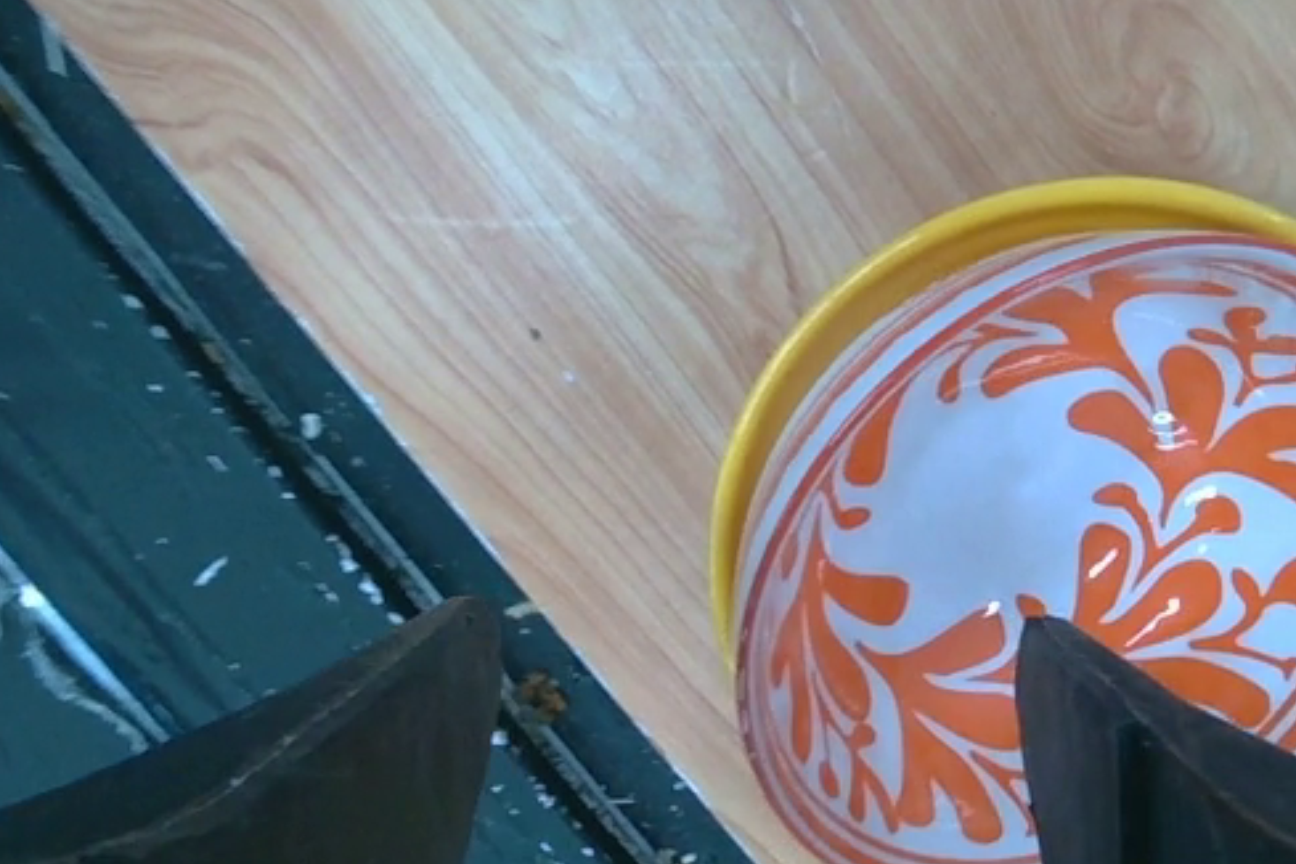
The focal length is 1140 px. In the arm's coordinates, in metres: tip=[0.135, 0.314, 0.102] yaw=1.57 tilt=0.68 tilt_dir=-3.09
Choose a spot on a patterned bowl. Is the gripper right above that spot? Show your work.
Patterned bowl: pixel (1090, 552)
Spot straight below the gripper: (769, 569)
Offset right in the image ≈ 0.056 m
Offset up in the image ≈ -0.005 m
Image right, in the arm's axes = (cos(yaw), sin(yaw)) = (cos(1.57), sin(1.57)) = (0.001, 1.000)
Image up, in the arm's axes = (-sin(yaw), cos(yaw)) = (-1.000, 0.001)
Move = offset right × image right + offset up × image up = 0.056 × (0.001, 1.000) + (-0.005) × (-1.000, 0.001) = (0.005, 0.056) m
Target = tip + move = (0.135, 0.314) + (0.005, 0.056) = (0.140, 0.370) m
Distance to move = √(0.005² + 0.056²) = 0.056 m
Lined up (within 0.02 m)? 0.056 ≥ 0.02, so no
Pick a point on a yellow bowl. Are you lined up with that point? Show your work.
Yellow bowl: pixel (801, 369)
Spot straight below the gripper: (769, 569)
Offset right in the image ≈ 0.004 m
Offset up in the image ≈ 0.030 m
Image right, in the arm's axes = (cos(yaw), sin(yaw)) = (cos(1.57), sin(1.57)) = (0.001, 1.000)
Image up, in the arm's axes = (-sin(yaw), cos(yaw)) = (-1.000, 0.001)
Move = offset right × image right + offset up × image up = 0.004 × (0.001, 1.000) + 0.030 × (-1.000, 0.001) = (-0.030, 0.004) m
Target = tip + move = (0.135, 0.314) + (-0.030, 0.004) = (0.105, 0.318) m
Distance to move = √((-0.030)² + 0.004²) = 0.030 m
Lined up (within 0.02 m)? 0.030 ≥ 0.02, so no
